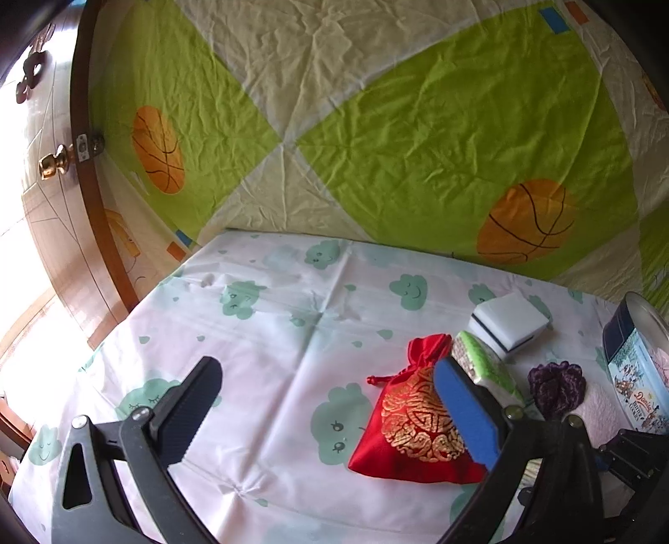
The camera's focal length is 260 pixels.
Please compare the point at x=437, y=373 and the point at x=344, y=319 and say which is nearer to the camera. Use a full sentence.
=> Of the point at x=437, y=373 and the point at x=344, y=319, the camera is closer to the point at x=437, y=373.
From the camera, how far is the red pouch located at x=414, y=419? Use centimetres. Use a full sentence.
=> The depth of the red pouch located at x=414, y=419 is 12.8 centimetres.
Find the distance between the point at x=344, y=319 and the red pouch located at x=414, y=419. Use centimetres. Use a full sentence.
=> The 3D distance between the point at x=344, y=319 and the red pouch located at x=414, y=419 comes to 12.6 centimetres.
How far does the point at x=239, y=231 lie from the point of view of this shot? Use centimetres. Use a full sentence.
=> From the viewpoint of this photo, the point at x=239, y=231 is 38.8 centimetres away.
